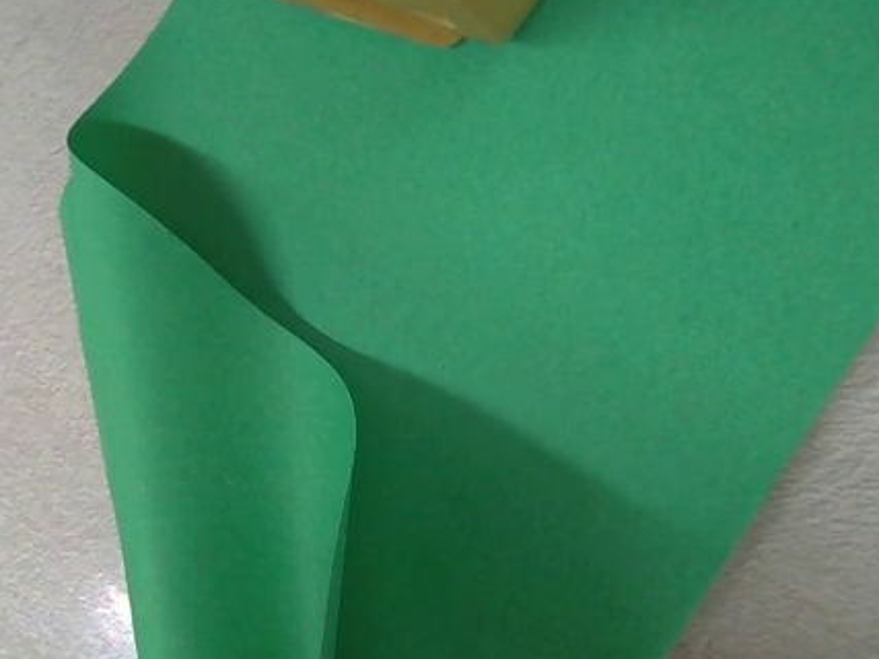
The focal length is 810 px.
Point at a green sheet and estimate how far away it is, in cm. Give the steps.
Location: (468, 336)
Edges: (89, 368), (845, 368)
Size in pixels = 845 − 89 = 756 px
Actual size ≈ 8.9 cm
Distance from the camera = focal length × actual size ÷ size in pixels = 810 × 8.9 ÷ 756 = 9.5 cm
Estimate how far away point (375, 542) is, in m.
0.094
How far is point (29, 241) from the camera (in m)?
0.121
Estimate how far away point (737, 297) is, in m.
0.080
